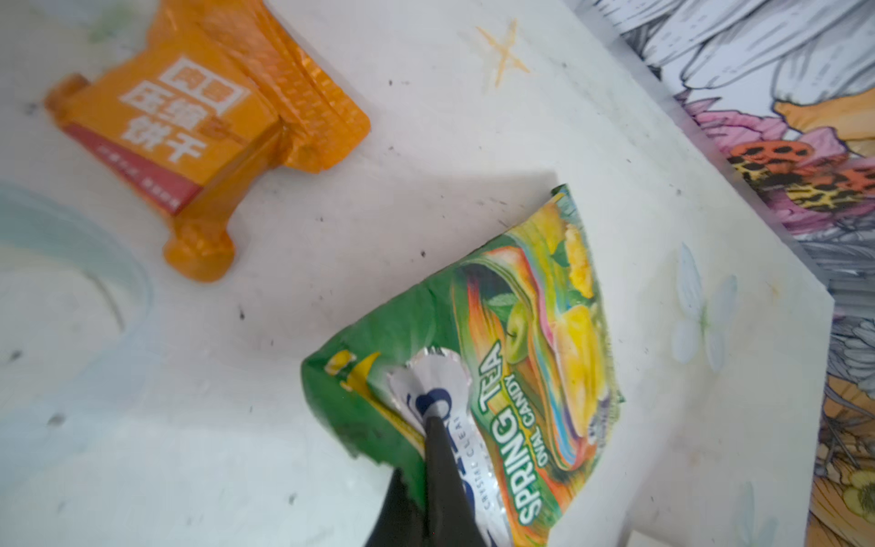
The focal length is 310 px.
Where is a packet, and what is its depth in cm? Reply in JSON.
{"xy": [220, 107], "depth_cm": 8.5}
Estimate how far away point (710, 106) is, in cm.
25.4
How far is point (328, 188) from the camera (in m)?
0.117
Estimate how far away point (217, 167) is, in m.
0.085
